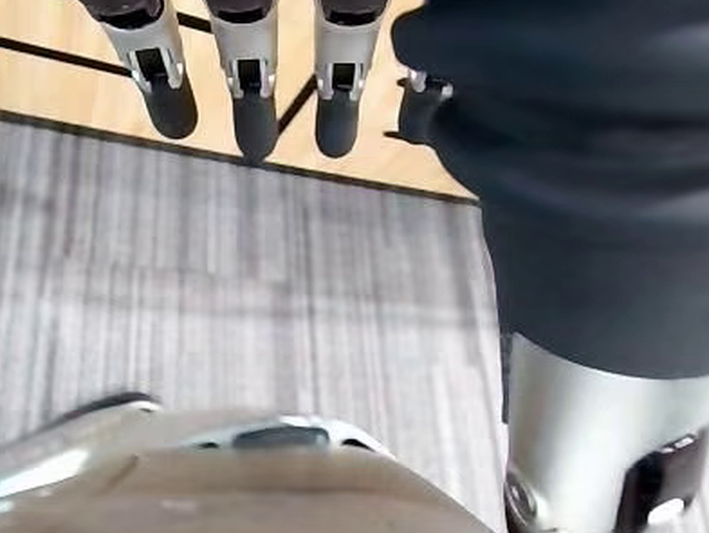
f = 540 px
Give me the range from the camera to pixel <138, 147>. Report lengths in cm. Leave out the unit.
68.4

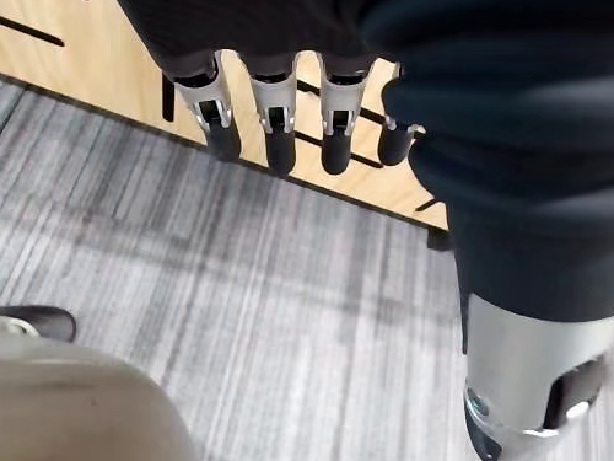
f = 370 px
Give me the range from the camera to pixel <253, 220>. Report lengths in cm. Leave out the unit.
65.3

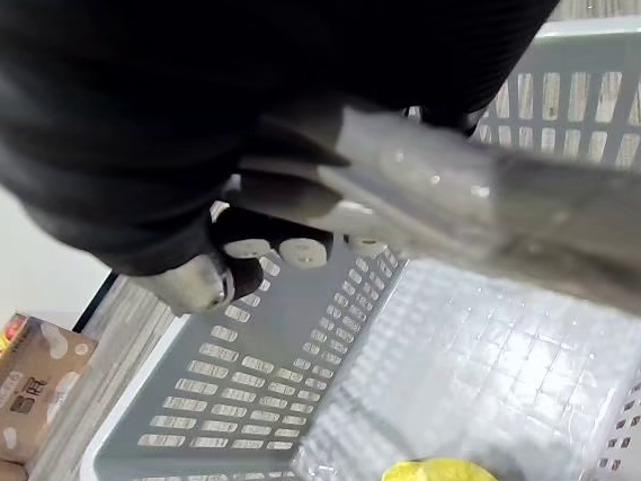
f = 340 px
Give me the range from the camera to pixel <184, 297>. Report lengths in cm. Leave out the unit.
9.2

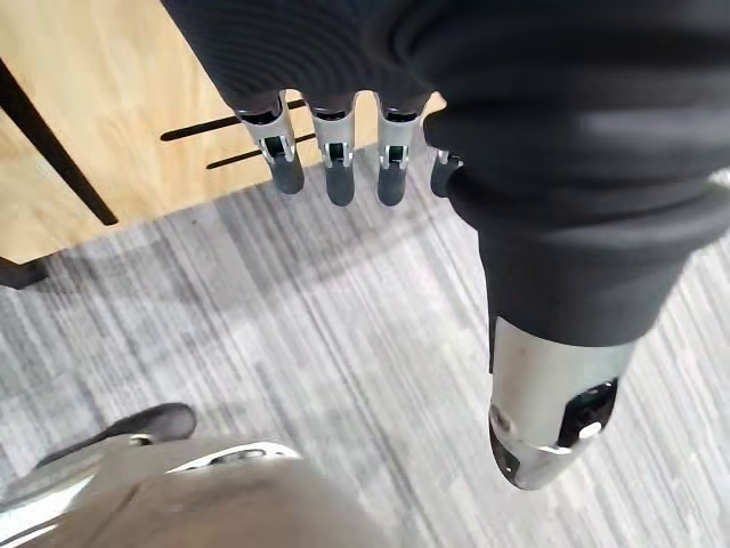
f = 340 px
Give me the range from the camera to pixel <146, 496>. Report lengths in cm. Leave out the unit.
16.8

